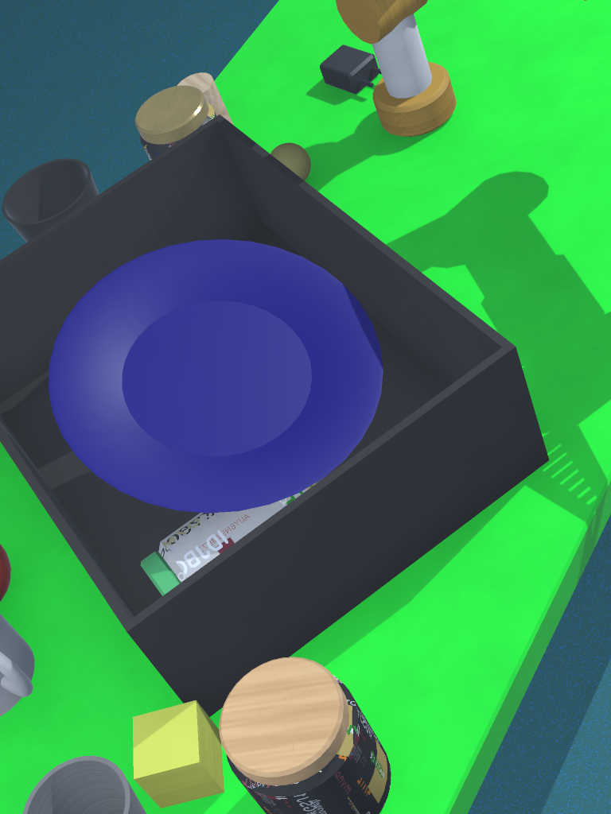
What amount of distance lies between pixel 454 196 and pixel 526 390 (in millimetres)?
317

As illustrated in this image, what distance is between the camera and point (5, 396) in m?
1.145

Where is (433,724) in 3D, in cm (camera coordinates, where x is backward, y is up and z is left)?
(-82.4, -19.8, -7.9)

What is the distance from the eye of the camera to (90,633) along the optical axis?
3.134ft

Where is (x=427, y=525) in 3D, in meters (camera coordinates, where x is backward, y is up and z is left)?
(-0.892, -0.080, -0.082)

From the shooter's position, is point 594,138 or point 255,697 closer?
point 255,697

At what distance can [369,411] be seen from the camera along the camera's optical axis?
0.906m

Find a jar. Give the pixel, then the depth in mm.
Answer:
(303, 742), 733 mm

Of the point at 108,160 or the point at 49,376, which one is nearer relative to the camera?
the point at 49,376

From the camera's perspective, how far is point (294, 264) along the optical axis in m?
0.978

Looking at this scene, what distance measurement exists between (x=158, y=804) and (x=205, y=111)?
59.4 cm

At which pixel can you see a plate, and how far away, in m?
[215,376], 0.934 m

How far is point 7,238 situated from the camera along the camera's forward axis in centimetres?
253.3

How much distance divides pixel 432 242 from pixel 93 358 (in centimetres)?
32.7

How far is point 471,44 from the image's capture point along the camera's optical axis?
127.3 centimetres

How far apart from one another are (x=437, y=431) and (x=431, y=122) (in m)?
0.444

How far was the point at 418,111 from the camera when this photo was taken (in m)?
1.183

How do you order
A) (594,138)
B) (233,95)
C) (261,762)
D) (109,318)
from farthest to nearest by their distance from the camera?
(233,95), (594,138), (109,318), (261,762)

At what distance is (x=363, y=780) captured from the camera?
76.4 centimetres
